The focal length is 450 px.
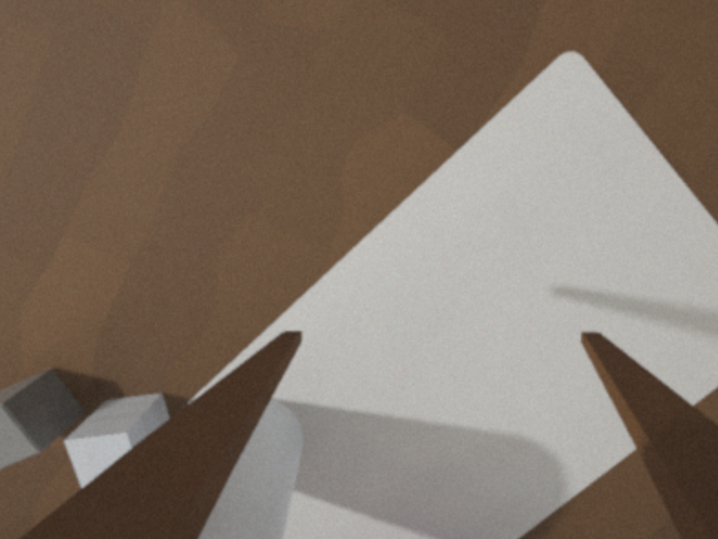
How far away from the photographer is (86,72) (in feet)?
0.730

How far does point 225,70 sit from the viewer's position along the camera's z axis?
21.2 cm

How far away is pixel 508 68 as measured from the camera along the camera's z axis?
19.0cm

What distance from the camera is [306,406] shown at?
0.895ft

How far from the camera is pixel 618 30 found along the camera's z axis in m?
0.175

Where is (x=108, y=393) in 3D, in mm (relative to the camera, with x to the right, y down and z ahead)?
(-128, 62, 287)

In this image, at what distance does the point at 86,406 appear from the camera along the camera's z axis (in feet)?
0.957

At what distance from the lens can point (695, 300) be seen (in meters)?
0.216

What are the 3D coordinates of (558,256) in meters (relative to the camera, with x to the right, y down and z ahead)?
(0.105, -0.007, 0.219)

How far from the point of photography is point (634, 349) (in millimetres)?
231
